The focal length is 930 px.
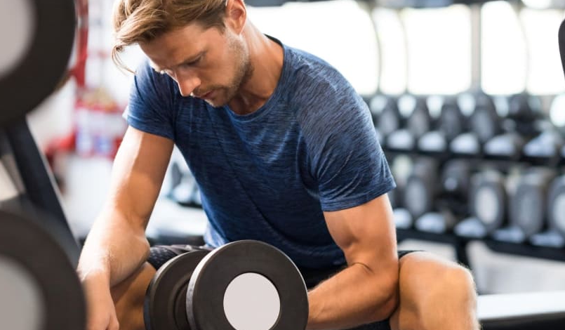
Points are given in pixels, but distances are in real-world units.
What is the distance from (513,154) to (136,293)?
11.2 feet

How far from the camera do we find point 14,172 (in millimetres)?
2112

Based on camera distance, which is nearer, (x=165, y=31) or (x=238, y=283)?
(x=238, y=283)

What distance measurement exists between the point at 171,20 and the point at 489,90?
4316mm

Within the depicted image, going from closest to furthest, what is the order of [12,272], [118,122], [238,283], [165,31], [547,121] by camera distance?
[12,272]
[238,283]
[165,31]
[547,121]
[118,122]

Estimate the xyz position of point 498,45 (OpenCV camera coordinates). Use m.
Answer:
(1.28, -0.71, 5.59)

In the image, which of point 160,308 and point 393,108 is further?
point 393,108

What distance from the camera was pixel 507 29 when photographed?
18.3 feet

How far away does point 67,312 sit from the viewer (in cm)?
67

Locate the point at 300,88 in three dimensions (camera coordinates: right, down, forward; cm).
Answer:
(3, -14, 173)

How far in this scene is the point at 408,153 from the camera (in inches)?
206

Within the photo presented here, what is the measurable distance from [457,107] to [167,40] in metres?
3.55

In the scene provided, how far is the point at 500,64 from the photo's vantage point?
5.62 metres

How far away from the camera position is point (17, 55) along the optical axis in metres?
0.66

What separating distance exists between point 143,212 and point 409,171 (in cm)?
337

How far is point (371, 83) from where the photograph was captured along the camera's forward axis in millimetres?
5918

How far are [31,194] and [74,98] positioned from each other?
4.75 m

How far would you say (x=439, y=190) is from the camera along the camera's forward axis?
4.90 metres

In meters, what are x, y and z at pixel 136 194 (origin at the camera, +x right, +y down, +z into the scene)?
(-0.28, 0.06, 1.78)

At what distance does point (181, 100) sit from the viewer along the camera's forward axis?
182cm

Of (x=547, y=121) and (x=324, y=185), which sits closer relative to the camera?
(x=324, y=185)

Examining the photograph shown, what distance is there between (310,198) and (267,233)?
13 centimetres

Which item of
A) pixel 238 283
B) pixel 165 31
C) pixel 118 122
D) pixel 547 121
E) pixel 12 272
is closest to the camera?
pixel 12 272
